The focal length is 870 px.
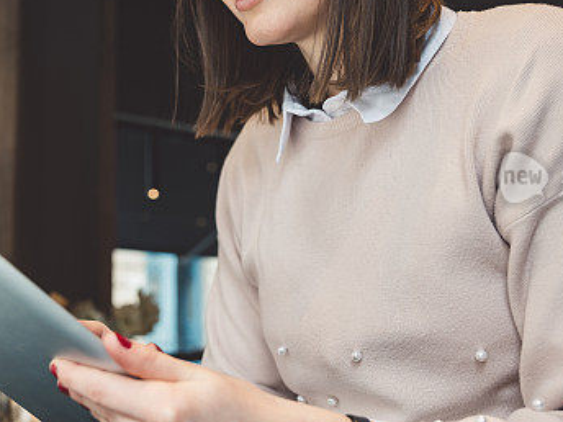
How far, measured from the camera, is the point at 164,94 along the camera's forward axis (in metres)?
3.73

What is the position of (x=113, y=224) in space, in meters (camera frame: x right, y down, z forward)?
(-0.64, 0.05, 3.26)

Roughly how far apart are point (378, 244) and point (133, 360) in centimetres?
44

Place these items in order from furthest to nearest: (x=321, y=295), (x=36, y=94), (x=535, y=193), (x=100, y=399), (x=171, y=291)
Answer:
(x=171, y=291) → (x=36, y=94) → (x=321, y=295) → (x=535, y=193) → (x=100, y=399)

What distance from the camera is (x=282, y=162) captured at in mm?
1220

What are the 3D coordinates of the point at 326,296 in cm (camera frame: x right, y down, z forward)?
(5, 10, 106)

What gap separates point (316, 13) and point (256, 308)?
0.43 metres

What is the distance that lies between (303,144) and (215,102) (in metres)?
0.21

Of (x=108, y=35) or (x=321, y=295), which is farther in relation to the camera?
(x=108, y=35)

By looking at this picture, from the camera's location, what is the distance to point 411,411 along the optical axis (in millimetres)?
991

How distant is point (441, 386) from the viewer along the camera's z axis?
0.99 metres

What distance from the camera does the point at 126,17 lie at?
3.73 m

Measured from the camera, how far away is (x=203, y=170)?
4.13 m

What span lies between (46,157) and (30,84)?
10.3 inches

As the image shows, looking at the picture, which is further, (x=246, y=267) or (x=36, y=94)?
(x=36, y=94)

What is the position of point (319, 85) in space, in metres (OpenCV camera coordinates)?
(0.05, -0.16, 1.11)

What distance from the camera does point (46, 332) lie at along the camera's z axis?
2.14 ft

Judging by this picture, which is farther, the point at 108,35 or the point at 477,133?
the point at 108,35

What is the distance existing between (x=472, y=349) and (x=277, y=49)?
556mm

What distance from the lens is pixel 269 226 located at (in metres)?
1.18

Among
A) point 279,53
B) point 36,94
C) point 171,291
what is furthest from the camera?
point 171,291

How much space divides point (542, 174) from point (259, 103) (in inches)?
20.4

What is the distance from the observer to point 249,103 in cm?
132
